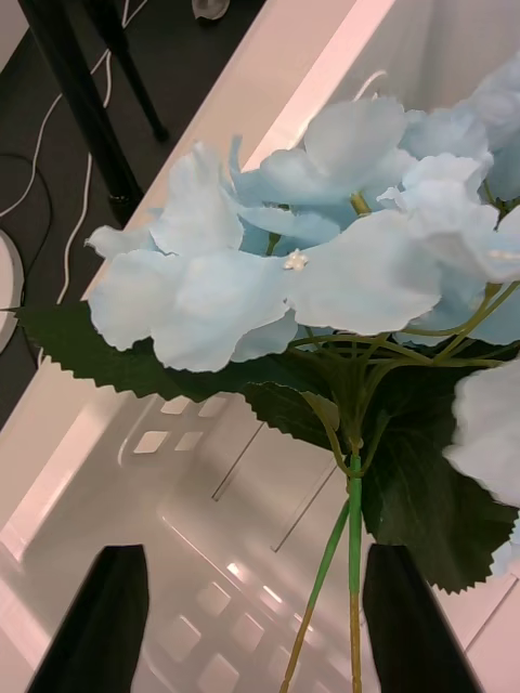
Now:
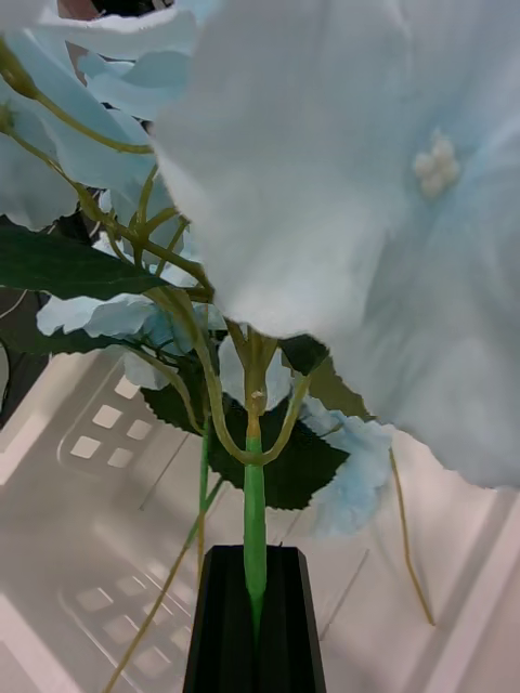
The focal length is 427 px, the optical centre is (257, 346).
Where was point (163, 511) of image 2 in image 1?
[243, 503]
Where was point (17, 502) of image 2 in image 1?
[71, 522]
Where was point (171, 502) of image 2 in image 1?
[253, 494]
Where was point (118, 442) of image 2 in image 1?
[187, 426]
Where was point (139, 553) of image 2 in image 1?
[216, 551]
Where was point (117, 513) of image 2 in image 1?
[185, 502]
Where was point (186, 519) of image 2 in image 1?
[274, 515]
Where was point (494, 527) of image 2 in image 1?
out of view
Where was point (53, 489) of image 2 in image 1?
[113, 495]
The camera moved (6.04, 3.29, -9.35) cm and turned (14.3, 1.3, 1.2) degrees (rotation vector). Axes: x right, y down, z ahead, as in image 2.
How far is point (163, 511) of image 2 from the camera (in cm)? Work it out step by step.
Same point in image 1: (243, 503)
Lens distortion: small
Without the rotation = (243, 503) rotated by (-14.3, -1.3, -1.2) degrees = (236, 640)
Shift in y = 640 - 511 = 129 px
Pixels from centre = 640 - 346 = 294 px
Depth = (focal length * move down - pixels from centre * move ahead) / shift = (427 * 3.29 - 294 * (-9.35)) / 129 = (1404.83 - (-2748.9)) / 129 = 4153.73 / 129 = 32.2 cm
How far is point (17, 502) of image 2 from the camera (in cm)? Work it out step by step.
Same point in image 1: (71, 522)
Lens distortion: small
Without the rotation = (71, 522) rotated by (-14.3, -1.3, -1.2) degrees = (35, 672)
Shift in y = 672 - 502 = 170 px
Pixels from centre = 672 - 346 = 326 px
Depth = (focal length * move down - pixels from centre * move ahead) / shift = (427 * 3.29 - 326 * (-9.35)) / 170 = (1404.83 - (-3048.1)) / 170 = 4452.93 / 170 = 26.2 cm
